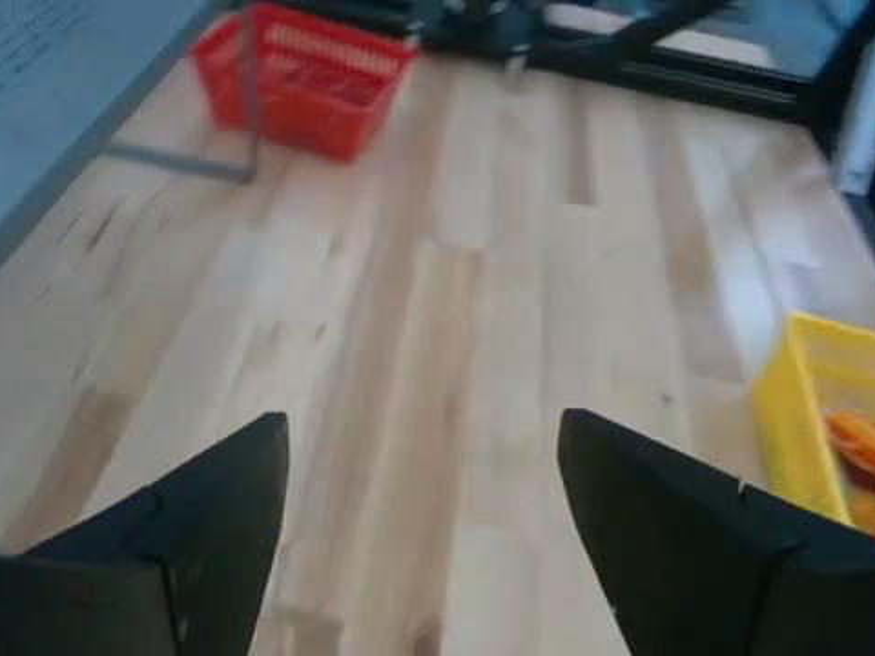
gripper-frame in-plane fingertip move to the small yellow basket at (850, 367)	26.7 cm right, then 8.0 cm down
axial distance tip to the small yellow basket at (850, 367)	22.1 cm
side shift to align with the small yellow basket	26.7 cm right
